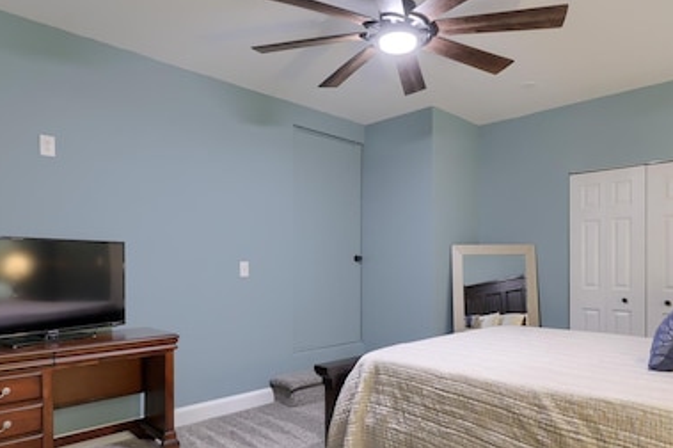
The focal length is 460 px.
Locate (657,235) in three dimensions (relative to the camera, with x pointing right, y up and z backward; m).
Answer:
(2.61, -0.11, -3.63)

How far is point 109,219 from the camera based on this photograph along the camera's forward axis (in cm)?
317

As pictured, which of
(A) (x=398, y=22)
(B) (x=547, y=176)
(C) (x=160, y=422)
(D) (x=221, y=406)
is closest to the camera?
(A) (x=398, y=22)

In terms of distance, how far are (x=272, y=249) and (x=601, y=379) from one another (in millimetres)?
2870

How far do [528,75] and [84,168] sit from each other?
10.7ft

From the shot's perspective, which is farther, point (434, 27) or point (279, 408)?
point (279, 408)

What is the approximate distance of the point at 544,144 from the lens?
14.2 ft

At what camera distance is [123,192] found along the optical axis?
3247mm

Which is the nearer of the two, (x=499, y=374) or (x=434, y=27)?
(x=499, y=374)

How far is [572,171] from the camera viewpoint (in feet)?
13.6

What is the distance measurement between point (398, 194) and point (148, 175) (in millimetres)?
2274

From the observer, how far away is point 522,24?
7.18ft

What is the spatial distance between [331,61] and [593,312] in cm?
305

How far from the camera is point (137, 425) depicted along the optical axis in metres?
3.05

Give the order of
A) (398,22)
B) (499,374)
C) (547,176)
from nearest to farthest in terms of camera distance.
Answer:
(499,374)
(398,22)
(547,176)

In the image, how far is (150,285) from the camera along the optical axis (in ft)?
10.8

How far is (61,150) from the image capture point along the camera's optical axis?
3.02 metres

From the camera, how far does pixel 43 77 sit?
2996mm

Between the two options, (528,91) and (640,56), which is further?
(528,91)

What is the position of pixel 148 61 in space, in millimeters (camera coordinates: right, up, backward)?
(-1325, 1123, -3441)

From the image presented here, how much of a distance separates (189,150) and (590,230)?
3439 mm

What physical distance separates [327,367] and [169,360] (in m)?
1.19

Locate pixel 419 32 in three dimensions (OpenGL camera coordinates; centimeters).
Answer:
(42, 93, -239)
